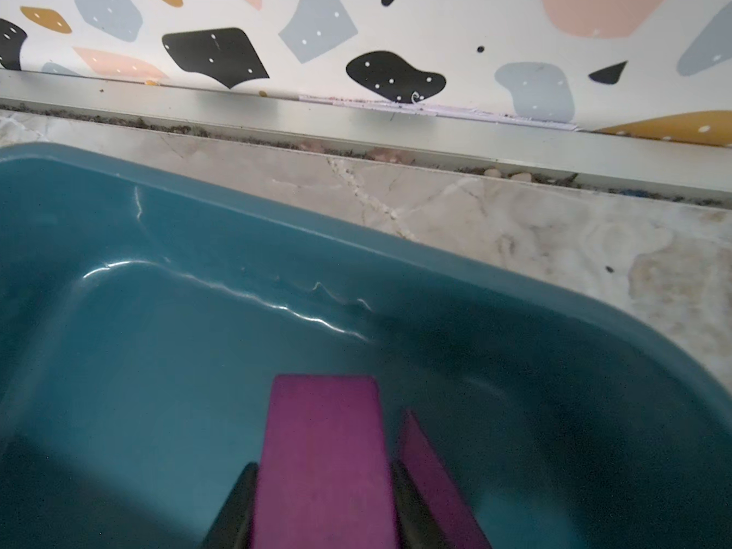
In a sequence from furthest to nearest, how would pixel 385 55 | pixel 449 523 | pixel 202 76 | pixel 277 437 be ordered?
pixel 202 76, pixel 385 55, pixel 449 523, pixel 277 437

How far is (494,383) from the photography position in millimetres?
140

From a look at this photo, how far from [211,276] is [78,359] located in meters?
0.07

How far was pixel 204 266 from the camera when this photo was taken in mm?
150

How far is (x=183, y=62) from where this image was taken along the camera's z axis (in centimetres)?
20.2

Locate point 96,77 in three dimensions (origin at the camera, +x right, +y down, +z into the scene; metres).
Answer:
(-0.182, -0.123, 0.225)

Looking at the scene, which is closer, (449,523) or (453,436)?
(449,523)

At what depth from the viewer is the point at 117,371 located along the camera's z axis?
0.14 meters

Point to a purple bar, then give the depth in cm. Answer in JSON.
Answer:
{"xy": [318, 485], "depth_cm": 7.5}

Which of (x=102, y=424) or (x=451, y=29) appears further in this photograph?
(x=451, y=29)

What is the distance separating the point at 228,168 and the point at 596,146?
0.596 ft

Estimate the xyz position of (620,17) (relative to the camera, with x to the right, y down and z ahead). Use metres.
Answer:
(0.094, -0.090, 0.149)

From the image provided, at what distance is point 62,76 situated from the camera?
0.727ft

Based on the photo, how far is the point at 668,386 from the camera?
8.9 centimetres

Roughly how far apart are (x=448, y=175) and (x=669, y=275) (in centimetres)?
9.1

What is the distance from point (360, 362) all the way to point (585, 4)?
0.496 feet

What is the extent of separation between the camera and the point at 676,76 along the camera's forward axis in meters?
0.17

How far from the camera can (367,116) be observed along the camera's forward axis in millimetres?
204
